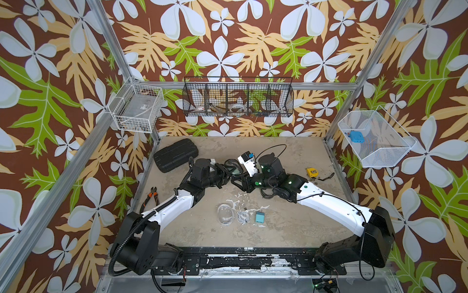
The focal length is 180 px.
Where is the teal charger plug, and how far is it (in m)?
(260, 217), 0.873 m
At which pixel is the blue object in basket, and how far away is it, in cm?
(355, 136), 87.2 cm
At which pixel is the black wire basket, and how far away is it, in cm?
(207, 97), 98.5 cm
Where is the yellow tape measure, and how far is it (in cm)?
(312, 172), 103.1 cm
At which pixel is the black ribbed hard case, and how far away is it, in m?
(185, 149), 1.098 m
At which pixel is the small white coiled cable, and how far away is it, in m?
(243, 217), 0.891 m
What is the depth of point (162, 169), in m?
1.024
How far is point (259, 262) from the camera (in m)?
0.768
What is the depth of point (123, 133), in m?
0.902
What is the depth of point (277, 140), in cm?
123.2
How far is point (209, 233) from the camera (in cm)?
84.5
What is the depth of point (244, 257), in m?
0.785
